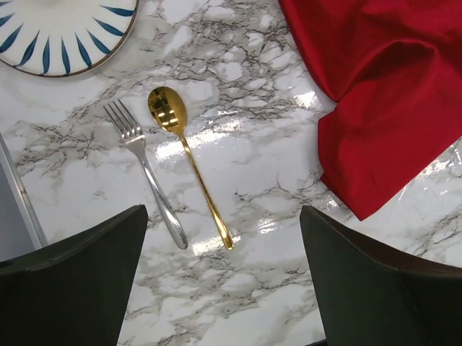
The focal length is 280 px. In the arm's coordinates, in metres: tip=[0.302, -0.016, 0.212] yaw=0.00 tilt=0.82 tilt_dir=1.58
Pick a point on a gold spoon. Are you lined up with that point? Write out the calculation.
Gold spoon: at (167, 108)
Going straight down, the gripper lands at: (230, 183)
Gap right in the picture ≈ -0.068 m
Gap up in the picture ≈ 0.087 m
Picture right, in the arm's axes = (cos(yaw), sin(yaw)) = (cos(0.00), sin(0.00)) = (1.000, 0.000)
Picture up, in the arm's axes = (-sin(yaw), cos(yaw)) = (0.000, 1.000)
Move = gap right · picture right + gap up · picture up = -0.068 · (1.000, 0.000) + 0.087 · (0.000, 1.000) = (-0.068, 0.087) m
Target = tip + move = (0.302, -0.016) + (-0.068, 0.087) = (0.234, 0.071) m
Length of the move = √((-0.068)² + 0.087²) = 0.110 m
Lined up (within 0.02 m)? 0.110 ≥ 0.02, so no
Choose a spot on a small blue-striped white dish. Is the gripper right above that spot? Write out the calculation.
Small blue-striped white dish: at (50, 37)
Going straight down, the gripper lands at: (230, 183)
Gap right in the picture ≈ -0.205 m
Gap up in the picture ≈ 0.170 m
Picture right, in the arm's axes = (cos(yaw), sin(yaw)) = (cos(0.00), sin(0.00)) = (1.000, 0.000)
Picture up, in the arm's axes = (-sin(yaw), cos(yaw)) = (0.000, 1.000)
Move = gap right · picture right + gap up · picture up = -0.205 · (1.000, 0.000) + 0.170 · (0.000, 1.000) = (-0.205, 0.170) m
Target = tip + move = (0.302, -0.016) + (-0.205, 0.170) = (0.097, 0.154) m
Length of the move = √((-0.205)² + 0.170²) = 0.266 m
Lined up (within 0.02 m)? 0.266 ≥ 0.02, so no
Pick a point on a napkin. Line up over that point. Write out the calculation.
Napkin: at (384, 58)
Going straight down, the gripper lands at: (230, 183)
Gap right in the picture ≈ 0.156 m
Gap up in the picture ≈ 0.130 m
Picture right, in the arm's axes = (cos(yaw), sin(yaw)) = (cos(0.00), sin(0.00)) = (1.000, 0.000)
Picture up, in the arm's axes = (-sin(yaw), cos(yaw)) = (0.000, 1.000)
Move = gap right · picture right + gap up · picture up = 0.156 · (1.000, 0.000) + 0.130 · (0.000, 1.000) = (0.156, 0.130) m
Target = tip + move = (0.302, -0.016) + (0.156, 0.130) = (0.458, 0.114) m
Length of the move = √(0.156² + 0.130²) = 0.203 m
Lined up before the move (within 0.02 m)? 0.203 ≥ 0.02, so no
